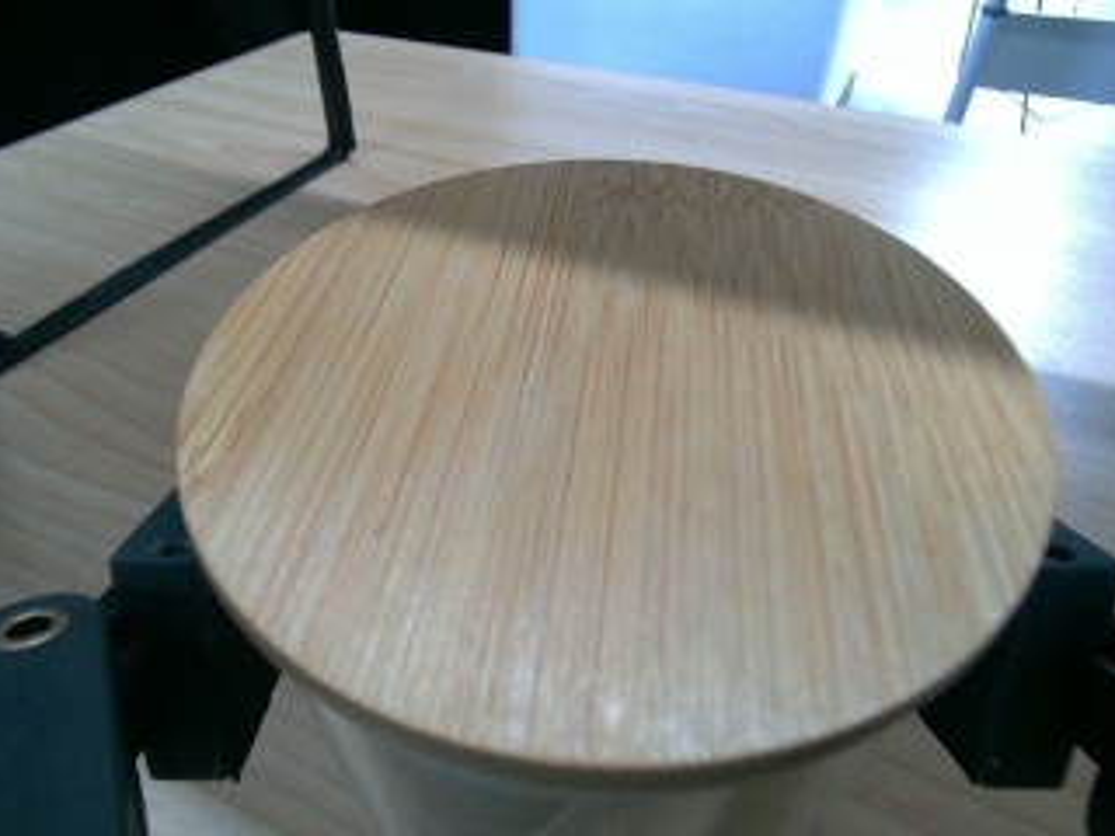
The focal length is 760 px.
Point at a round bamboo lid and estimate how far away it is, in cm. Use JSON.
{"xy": [618, 458], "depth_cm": 7.0}
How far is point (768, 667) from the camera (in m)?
0.055
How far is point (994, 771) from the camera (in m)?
0.081
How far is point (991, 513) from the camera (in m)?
0.065
